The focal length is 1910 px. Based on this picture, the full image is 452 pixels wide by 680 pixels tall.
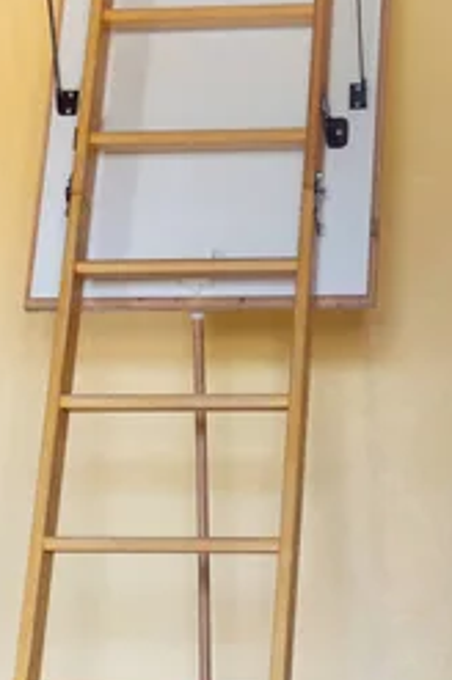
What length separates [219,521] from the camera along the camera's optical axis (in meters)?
3.55

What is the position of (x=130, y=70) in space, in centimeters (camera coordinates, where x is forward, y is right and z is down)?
(373, -19, -53)

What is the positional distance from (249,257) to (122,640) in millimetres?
746

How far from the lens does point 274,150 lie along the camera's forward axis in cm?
363

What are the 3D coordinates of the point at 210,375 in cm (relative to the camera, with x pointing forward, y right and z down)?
(361, -3, 7)

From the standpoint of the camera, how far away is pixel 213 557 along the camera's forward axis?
355 cm

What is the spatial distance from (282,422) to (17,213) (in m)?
0.68

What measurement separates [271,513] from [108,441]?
340 millimetres

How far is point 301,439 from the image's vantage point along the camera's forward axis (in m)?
3.25

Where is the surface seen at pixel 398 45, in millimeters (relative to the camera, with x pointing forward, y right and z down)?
(3719, 334, -573)

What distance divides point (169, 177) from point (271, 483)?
24.3 inches

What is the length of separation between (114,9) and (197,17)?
17cm

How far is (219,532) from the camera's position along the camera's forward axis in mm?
3548

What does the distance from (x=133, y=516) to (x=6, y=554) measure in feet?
0.82

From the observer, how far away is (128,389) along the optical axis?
11.9ft

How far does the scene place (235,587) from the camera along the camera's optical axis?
11.5 feet

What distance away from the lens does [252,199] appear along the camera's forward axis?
3593mm

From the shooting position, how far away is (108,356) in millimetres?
3654
